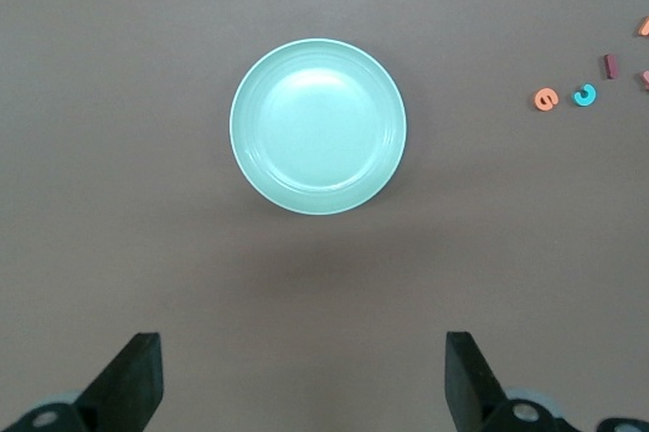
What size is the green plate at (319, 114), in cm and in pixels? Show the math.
True size ≈ 19.5 cm
Opposite edges: (317, 39), (317, 214)
Size in the image = 214 - 39 = 175 px
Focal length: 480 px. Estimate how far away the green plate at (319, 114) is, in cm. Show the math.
Distance = focal length · true size / size in the image = 480 · 19.5 / 175 = 53.5 cm
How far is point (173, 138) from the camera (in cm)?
56.0
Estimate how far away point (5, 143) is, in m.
0.558
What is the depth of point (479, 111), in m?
0.560
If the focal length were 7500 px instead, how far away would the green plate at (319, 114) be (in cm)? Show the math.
Distance = focal length · true size / size in the image = 7500 · 19.5 / 175 = 835.7 cm
